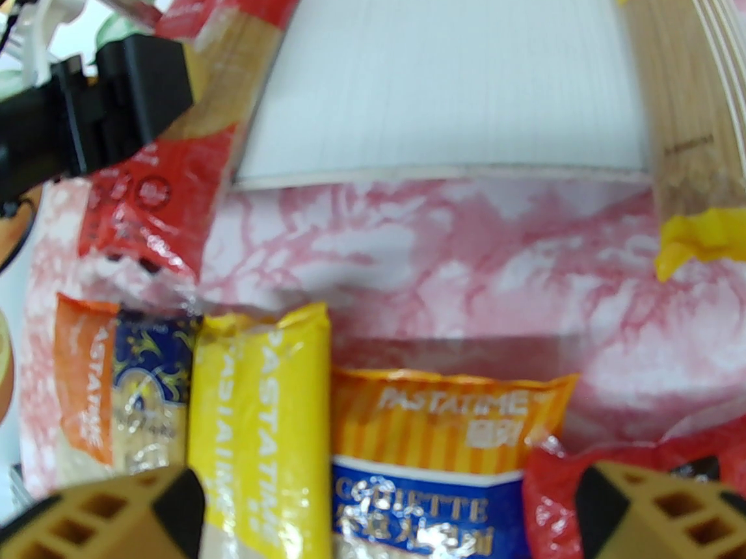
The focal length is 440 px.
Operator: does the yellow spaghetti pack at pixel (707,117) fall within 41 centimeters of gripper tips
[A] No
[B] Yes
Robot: B
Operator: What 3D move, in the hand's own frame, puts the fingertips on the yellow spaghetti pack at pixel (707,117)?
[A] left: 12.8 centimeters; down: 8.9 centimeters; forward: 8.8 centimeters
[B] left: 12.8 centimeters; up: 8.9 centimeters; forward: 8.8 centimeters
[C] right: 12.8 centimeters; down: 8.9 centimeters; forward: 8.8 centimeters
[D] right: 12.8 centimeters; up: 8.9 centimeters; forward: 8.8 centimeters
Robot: D
